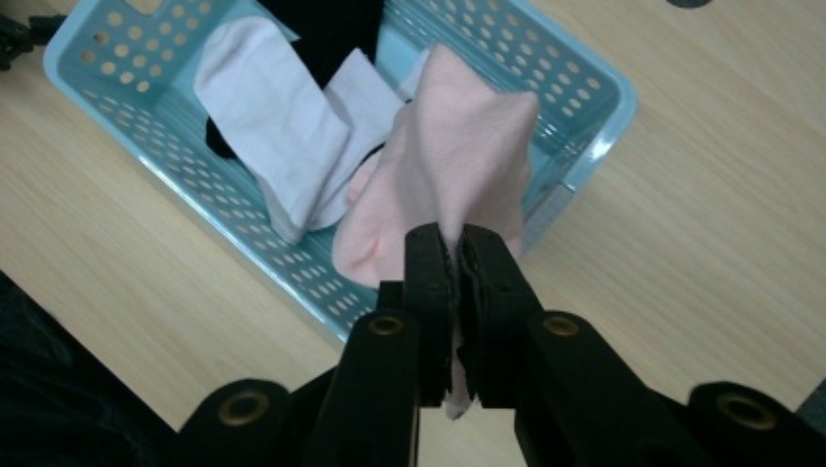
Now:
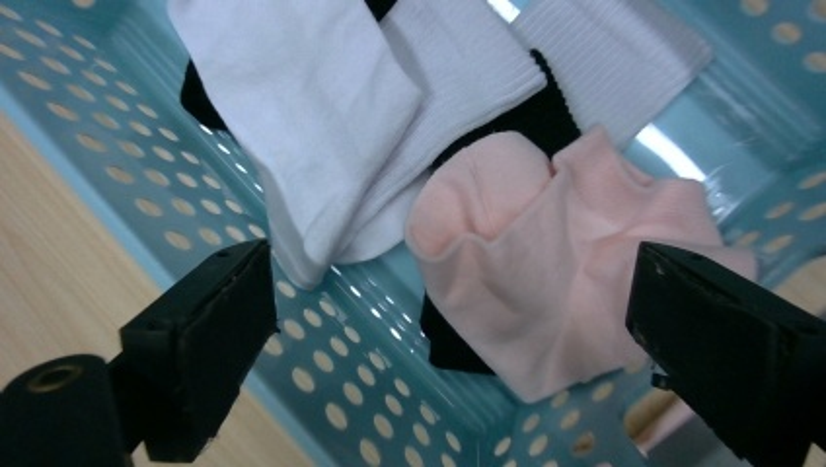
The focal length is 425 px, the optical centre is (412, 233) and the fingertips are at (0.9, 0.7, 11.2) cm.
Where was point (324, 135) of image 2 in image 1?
[296, 155]
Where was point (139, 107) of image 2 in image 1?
[183, 148]
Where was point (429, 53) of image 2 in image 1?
[352, 105]
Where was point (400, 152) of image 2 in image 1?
[340, 161]
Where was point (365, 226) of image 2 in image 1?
[324, 206]
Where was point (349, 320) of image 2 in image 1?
[319, 262]
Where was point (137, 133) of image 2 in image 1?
[186, 161]
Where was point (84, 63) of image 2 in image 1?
[150, 125]
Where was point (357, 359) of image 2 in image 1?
[326, 279]
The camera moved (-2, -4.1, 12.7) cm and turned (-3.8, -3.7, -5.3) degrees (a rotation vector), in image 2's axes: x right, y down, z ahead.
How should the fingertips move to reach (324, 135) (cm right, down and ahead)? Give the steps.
Match in image 1: (296, 155)
Lens distortion: small
Without the rotation = (296, 155) rotated by (3.8, 3.7, 5.3) degrees = (332, 118)
Parallax in y = 118 - 135 = -17 px
Pixels from centre = 118 - 233 = -115 px
Depth = (focal length × move down - pixels from centre × move ahead) / parallax = (425 × (-4.1) - (-115) × 12.7) / (-17) = (-1742.5 - (-1460.5)) / (-17) = -282 / (-17) = 16.6 cm
Right of the camera = (x - centre x) × depth / focal length = (324 - 412) × 16.6 / 425 = -3.4 cm
Down from the camera = (y - centre y) × depth / focal length = (135 - 233) × 16.6 / 425 = -3.8 cm
Offset = (right, down, depth) - fingertips = (-3.4, -3.8, 16.6) - (0.9, 0.7, 11.2) = (-4.3, -4.5, 5.4) cm
Between the fingers? no
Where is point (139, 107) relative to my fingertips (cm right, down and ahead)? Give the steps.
Match in image 1: (183, 148)
Lens distortion: small
Without the rotation = (183, 148) rotated by (3.8, 3.7, 5.3) degrees = (224, 102)
Parallax in x = 224 - 139 = 85 px
Pixels from centre = 224 - 412 = -188 px
Depth = (focal length × move right - pixels from centre × move ahead) / parallax = (425 × (-2) - (-188) × 12.7) / 85 = (-850 - (-2387.6)) / 85 = 1537.6 / 85 = 18.1 cm
Right of the camera ≈ -11.8 cm
Down from the camera ≈ -5.4 cm
Offset = (right, down, depth) - fingertips = (-11.8, -5.4, 18.1) - (0.9, 0.7, 11.2) = (-12.7, -6.1, 6.9) cm
Between the fingers? no
